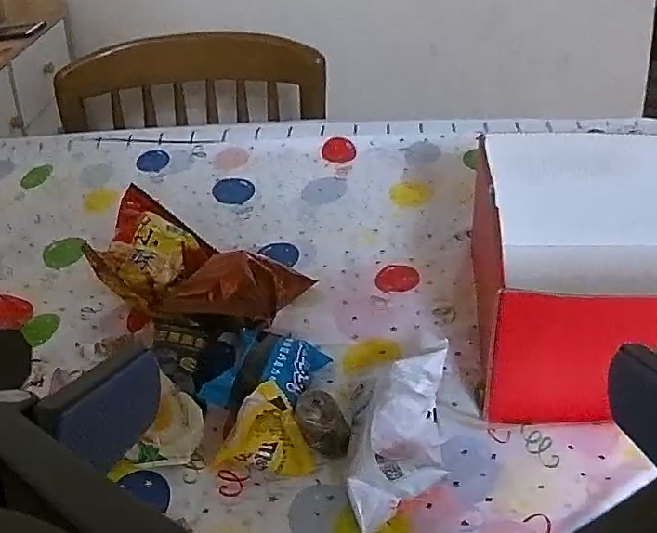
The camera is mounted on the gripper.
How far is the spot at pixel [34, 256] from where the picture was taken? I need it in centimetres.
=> 60.7 centimetres or so.
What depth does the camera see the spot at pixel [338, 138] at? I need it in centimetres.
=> Somewhere near 77.7 centimetres.
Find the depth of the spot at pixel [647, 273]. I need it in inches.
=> Roughly 20.9 inches from the viewpoint.
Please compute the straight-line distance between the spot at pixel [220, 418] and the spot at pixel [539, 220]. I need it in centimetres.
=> About 30.6 centimetres, straight-line.
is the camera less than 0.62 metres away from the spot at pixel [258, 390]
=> Yes.
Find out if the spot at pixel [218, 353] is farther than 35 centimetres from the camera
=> Yes.
